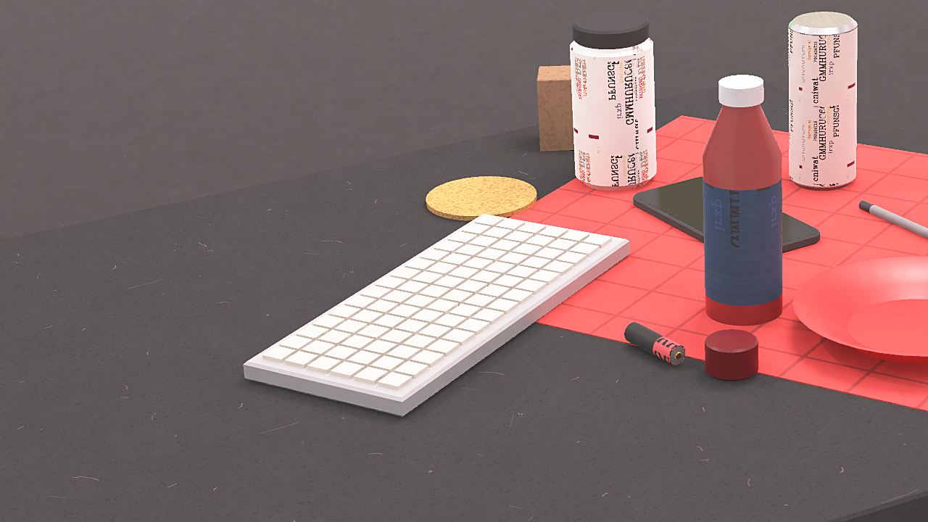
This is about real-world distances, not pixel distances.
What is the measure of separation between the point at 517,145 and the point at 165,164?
2.79m

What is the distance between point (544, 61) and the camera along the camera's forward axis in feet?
16.78

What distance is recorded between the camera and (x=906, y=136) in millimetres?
4501

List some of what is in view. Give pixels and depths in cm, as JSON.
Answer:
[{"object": "jar", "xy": [613, 100], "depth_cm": 175.6}, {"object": "bottle", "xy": [742, 209], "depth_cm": 150.2}]

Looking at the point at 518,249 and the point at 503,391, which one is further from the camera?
the point at 518,249

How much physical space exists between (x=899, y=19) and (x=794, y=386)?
155.26 inches

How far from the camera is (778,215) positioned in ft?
4.98

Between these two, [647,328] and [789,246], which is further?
[789,246]

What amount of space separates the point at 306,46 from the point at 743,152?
12.828 ft

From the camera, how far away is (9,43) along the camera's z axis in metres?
5.51

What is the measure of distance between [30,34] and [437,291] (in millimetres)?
4178

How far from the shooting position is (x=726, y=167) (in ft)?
4.90

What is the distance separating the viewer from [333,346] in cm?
150.4

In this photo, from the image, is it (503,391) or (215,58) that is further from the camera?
(215,58)

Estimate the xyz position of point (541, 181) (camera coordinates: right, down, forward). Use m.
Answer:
(0.064, -0.065, 1.824)

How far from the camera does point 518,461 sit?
1.37 m

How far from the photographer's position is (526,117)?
15.587 feet

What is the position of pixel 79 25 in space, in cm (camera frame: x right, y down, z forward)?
(-97.3, -59.7, 562.9)
